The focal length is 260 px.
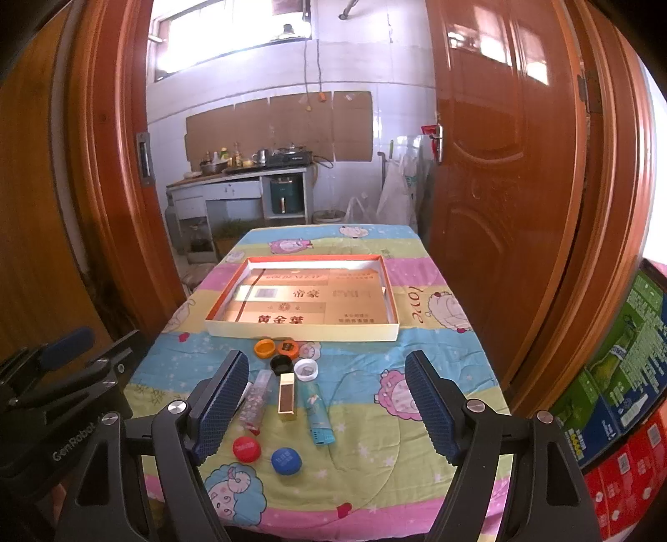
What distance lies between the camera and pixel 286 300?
0.458m

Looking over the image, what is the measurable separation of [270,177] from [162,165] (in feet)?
4.747

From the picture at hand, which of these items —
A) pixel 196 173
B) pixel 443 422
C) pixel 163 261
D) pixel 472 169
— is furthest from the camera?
pixel 196 173

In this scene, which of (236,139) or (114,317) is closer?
(114,317)

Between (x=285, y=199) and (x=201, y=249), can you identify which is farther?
(x=201, y=249)

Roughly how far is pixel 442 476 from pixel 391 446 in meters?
0.068

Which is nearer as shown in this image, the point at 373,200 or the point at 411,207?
the point at 411,207

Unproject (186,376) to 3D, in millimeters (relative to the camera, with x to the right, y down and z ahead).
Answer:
(-203, 129, 311)

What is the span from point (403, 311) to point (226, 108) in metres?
2.445

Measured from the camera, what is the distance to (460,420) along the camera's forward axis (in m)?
0.068

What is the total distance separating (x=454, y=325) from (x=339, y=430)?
0.255m

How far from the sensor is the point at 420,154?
1.952 m

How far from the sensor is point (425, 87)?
1.647 metres

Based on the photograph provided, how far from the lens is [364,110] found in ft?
5.982

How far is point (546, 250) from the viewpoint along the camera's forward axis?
42.4cm

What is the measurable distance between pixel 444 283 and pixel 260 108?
2233 mm

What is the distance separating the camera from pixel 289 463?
20.6 centimetres

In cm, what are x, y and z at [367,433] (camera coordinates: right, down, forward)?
(4.2, 16.0, 24.5)

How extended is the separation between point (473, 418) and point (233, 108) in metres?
2.599

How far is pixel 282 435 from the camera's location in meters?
0.247

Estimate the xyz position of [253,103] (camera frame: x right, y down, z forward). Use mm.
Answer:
(-677, -1633, 1813)

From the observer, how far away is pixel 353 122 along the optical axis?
6.192ft

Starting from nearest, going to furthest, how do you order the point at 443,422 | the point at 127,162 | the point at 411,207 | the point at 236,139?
1. the point at 443,422
2. the point at 127,162
3. the point at 411,207
4. the point at 236,139
